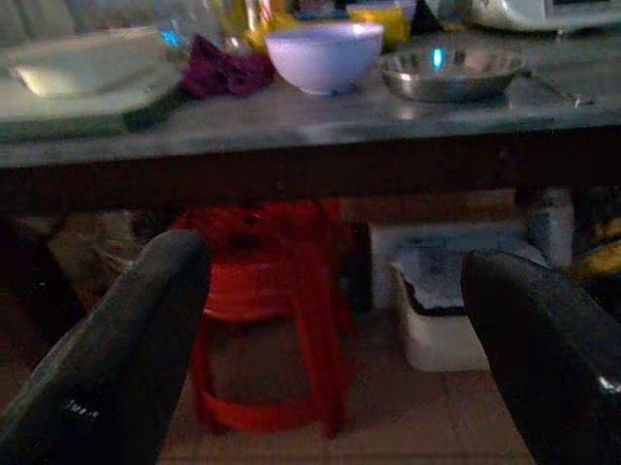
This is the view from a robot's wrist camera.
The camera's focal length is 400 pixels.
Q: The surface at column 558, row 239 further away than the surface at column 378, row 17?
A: Yes
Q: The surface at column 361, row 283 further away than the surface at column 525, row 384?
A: Yes
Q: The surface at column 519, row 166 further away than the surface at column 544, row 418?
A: Yes
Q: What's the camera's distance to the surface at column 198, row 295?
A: ~0.092 meters
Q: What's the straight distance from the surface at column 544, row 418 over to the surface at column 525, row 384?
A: ~0.007 meters
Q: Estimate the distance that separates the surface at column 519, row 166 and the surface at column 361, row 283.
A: ~0.737 meters
